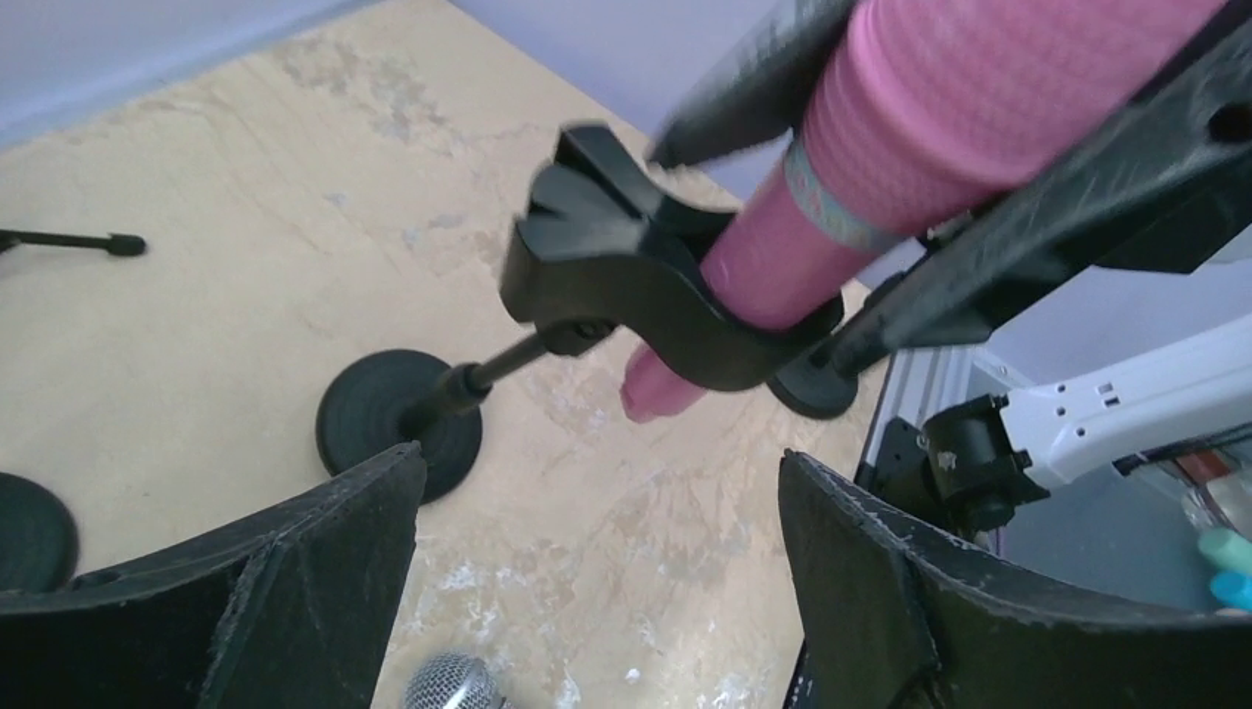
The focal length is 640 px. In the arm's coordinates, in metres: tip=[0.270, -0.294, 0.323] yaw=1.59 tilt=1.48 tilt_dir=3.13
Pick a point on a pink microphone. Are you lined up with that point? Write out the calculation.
Pink microphone: at (967, 87)
Going straight down, the gripper lands at: (466, 672)
Offset right in the picture ≈ 0.038 m
Offset up in the picture ≈ 0.034 m
Picture right, in the arm's axes = (cos(yaw), sin(yaw)) = (cos(1.59), sin(1.59)) = (-0.019, 1.000)
Picture up, in the arm's axes = (-sin(yaw), cos(yaw)) = (-1.000, -0.019)
Move = offset right · picture right + offset up · picture up = 0.038 · (-0.019, 1.000) + 0.034 · (-1.000, -0.019) = (-0.035, 0.037) m
New position = tip + move = (0.270, -0.294) + (-0.035, 0.037) = (0.235, -0.257) m
Distance to move = √((-0.035)² + 0.037²) = 0.051 m
Lined up (within 0.02 m)? 0.051 ≥ 0.02, so no
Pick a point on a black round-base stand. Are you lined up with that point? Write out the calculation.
Black round-base stand: at (37, 523)
Going straight down, the gripper lands at: (466, 672)
Offset right in the picture ≈ -0.239 m
Offset up in the picture ≈ 0.066 m
Picture right, in the arm's axes = (cos(yaw), sin(yaw)) = (cos(1.59), sin(1.59)) = (-0.019, 1.000)
Picture up, in the arm's axes = (-sin(yaw), cos(yaw)) = (-1.000, -0.019)
Move = offset right · picture right + offset up · picture up = -0.239 · (-0.019, 1.000) + 0.066 · (-1.000, -0.019) = (-0.061, -0.240) m
New position = tip + move = (0.270, -0.294) + (-0.061, -0.240) = (0.209, -0.534) m
Distance to move = √((-0.061)² + (-0.240)²) = 0.248 m
Lined up (within 0.02 m)? 0.248 ≥ 0.02, so no
